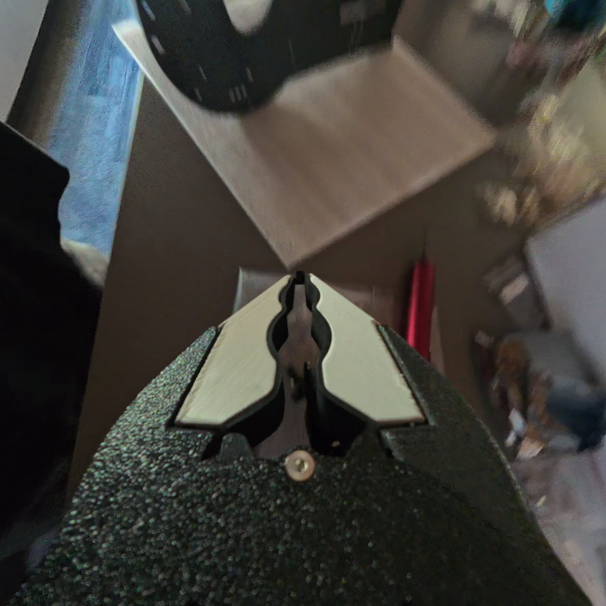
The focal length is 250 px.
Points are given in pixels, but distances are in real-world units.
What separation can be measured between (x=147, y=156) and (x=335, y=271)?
0.194m

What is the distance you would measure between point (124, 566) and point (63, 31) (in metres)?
2.957

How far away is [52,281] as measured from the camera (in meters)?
0.225

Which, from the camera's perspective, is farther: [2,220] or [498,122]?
[498,122]

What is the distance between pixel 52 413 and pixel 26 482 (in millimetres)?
47

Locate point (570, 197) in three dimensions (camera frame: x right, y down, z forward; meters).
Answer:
(0.281, -0.111, 0.267)

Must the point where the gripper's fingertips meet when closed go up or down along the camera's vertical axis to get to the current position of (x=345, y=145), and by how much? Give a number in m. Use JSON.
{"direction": "up", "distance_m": 0.141}

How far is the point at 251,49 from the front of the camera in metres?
0.204

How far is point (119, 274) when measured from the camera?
192mm

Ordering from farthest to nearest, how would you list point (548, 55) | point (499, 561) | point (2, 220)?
1. point (548, 55)
2. point (2, 220)
3. point (499, 561)

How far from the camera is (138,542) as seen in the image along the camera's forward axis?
0.137 feet

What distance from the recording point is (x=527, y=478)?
17.9 centimetres

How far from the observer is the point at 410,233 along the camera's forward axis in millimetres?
234

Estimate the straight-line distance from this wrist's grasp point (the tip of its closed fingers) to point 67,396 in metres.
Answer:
0.235

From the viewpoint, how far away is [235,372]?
77mm

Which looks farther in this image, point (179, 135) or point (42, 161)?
point (42, 161)

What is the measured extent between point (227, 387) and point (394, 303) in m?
0.172

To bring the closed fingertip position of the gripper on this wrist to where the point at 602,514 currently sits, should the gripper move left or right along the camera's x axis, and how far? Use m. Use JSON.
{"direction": "right", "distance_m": 0.202}

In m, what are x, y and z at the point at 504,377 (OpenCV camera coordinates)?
(0.150, 0.055, 0.189)

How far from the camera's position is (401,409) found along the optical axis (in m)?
0.066

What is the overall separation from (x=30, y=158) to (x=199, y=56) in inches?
8.47

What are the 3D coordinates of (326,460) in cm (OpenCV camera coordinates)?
(0.5, 3.2, 5.2)

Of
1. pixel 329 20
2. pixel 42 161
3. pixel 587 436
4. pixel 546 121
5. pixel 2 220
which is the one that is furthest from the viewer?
pixel 546 121

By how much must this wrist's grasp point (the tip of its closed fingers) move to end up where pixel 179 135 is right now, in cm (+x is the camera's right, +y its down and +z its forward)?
(-11.3, -13.9, 8.2)

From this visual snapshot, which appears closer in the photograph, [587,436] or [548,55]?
[587,436]

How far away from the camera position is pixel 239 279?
0.202 m

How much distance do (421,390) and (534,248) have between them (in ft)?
0.837
